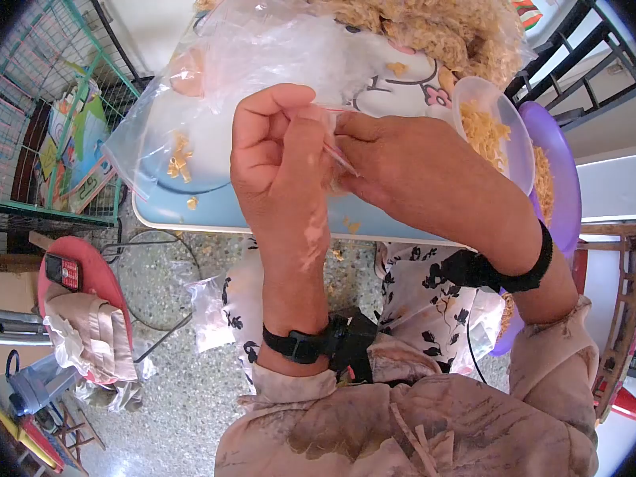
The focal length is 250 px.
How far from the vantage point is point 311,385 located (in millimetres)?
227

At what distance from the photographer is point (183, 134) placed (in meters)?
0.24

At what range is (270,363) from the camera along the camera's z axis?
0.22 metres

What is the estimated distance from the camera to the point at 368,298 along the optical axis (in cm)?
84.0

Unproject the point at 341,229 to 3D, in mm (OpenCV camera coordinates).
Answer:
(28, -11, 288)

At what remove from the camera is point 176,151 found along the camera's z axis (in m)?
0.24

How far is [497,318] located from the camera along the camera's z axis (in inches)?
19.66

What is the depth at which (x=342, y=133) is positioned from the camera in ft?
0.57

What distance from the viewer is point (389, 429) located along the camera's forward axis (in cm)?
16.2

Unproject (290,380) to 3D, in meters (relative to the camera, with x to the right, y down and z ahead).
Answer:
(-0.029, 0.145, 0.219)

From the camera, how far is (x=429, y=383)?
0.806 ft
